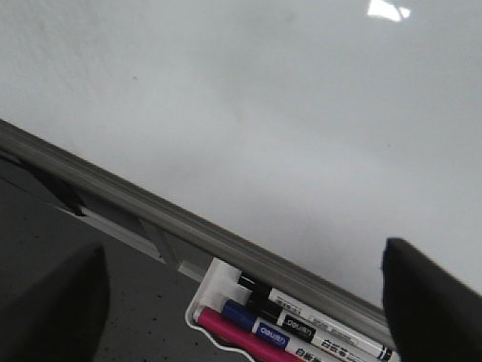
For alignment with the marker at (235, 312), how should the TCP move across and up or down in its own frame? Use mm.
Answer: 9 mm left; 214 mm down.
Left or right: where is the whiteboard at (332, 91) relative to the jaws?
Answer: Right.
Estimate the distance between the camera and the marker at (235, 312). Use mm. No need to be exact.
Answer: Roughly 416 mm.
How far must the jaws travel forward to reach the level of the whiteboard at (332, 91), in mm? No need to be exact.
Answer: Roughly 131 mm.
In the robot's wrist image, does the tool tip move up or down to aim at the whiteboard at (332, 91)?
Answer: Up.
